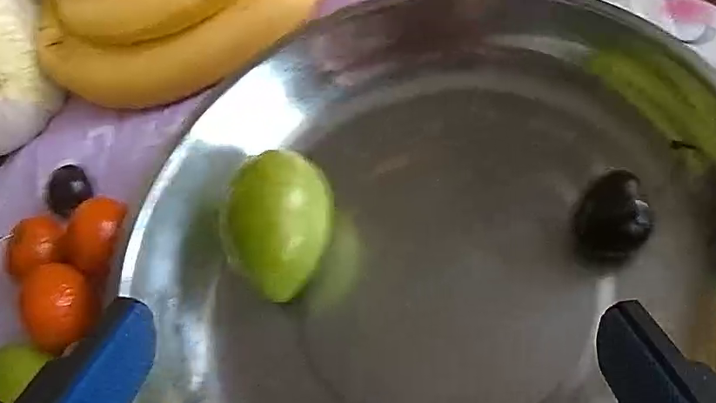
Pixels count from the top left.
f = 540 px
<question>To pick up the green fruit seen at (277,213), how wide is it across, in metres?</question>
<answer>roughly 0.039 metres</answer>
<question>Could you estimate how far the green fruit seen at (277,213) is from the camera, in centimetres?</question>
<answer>roughly 17.8 centimetres</answer>
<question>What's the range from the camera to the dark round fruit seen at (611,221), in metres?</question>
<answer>roughly 0.159 metres</answer>
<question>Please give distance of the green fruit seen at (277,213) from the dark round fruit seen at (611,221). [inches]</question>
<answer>roughly 4.4 inches</answer>
